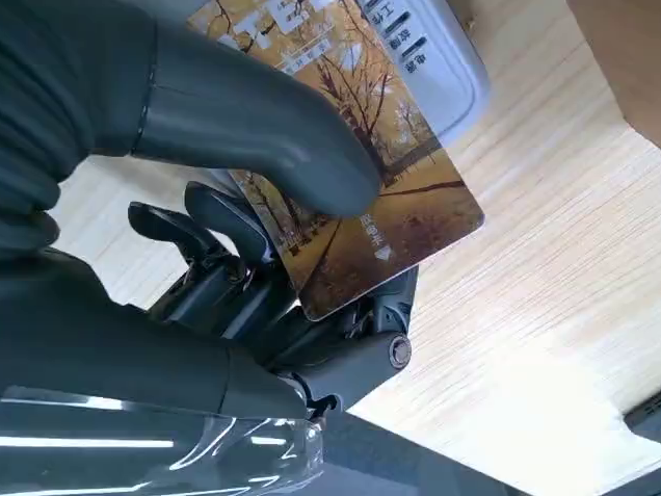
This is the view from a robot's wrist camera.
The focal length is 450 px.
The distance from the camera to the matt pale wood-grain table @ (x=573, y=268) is 216 millimetres.
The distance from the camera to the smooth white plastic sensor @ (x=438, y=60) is 126 millimetres.
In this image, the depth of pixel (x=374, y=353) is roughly 118 millimetres.
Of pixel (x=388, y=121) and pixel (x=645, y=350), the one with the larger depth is pixel (x=645, y=350).
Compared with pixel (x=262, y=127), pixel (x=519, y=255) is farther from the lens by 126 millimetres.
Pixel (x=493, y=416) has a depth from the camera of 299 millimetres.
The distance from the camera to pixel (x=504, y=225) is 194 millimetres.
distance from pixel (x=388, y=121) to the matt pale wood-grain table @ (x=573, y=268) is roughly 156 millimetres
